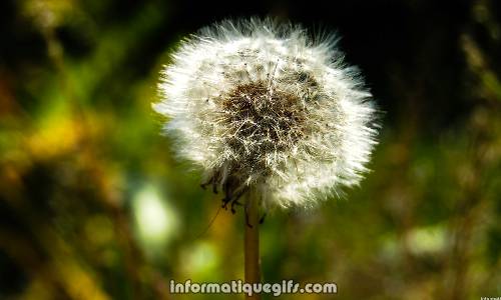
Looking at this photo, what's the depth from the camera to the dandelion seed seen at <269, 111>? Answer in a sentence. It's roughly 20.5 cm from the lens.
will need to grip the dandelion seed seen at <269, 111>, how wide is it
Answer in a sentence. I'd say 4.4 cm.
